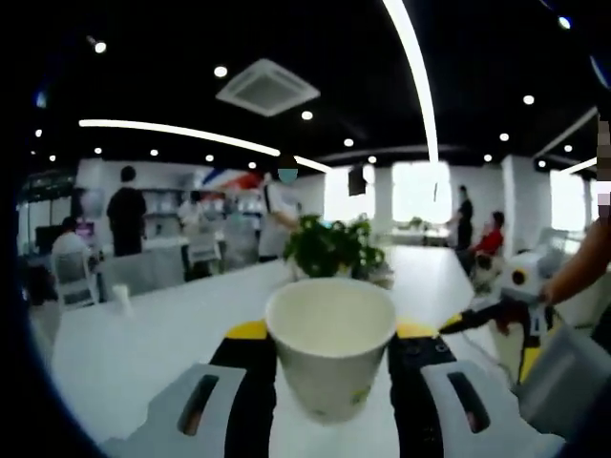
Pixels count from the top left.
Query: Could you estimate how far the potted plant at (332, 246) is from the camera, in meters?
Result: Depth: 0.671 m.
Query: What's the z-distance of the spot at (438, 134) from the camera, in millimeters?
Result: That's 3484 mm.
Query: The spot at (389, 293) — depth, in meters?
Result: It's 0.759 m away.
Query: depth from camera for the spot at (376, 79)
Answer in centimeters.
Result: That's 206.0 cm.
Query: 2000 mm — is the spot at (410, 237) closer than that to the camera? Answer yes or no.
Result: No
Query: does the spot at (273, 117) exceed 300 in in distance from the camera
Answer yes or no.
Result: No
